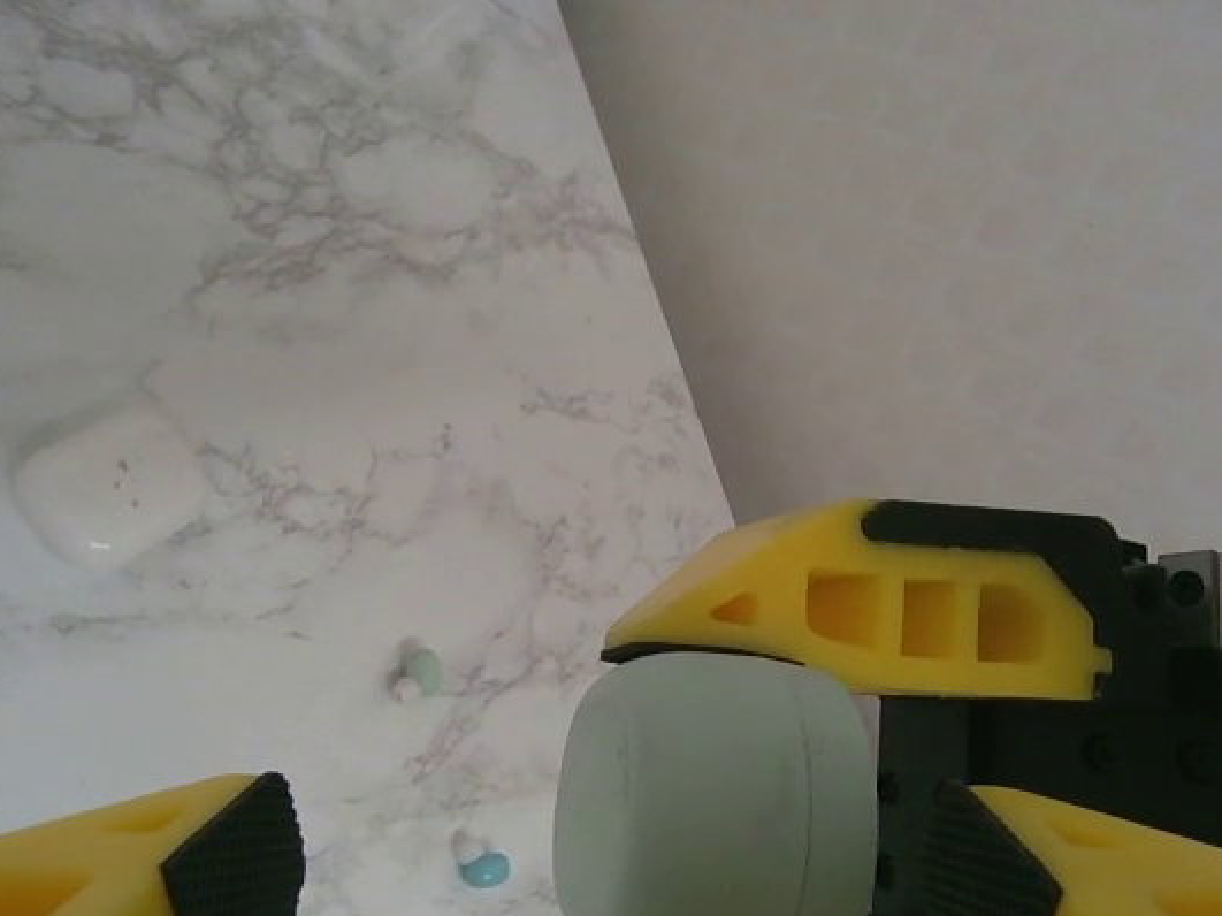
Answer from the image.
[request] Ranked by vertical place in the image, with rank 1 nearest the top edge, which of the pale green earbud at (415, 673) or the teal earbud at (479, 866) has the lower-numbered rank?
[reply] the pale green earbud
[request] Does the white case at (107, 477) appear somewhere other than right of the photo's centre?
[reply] yes
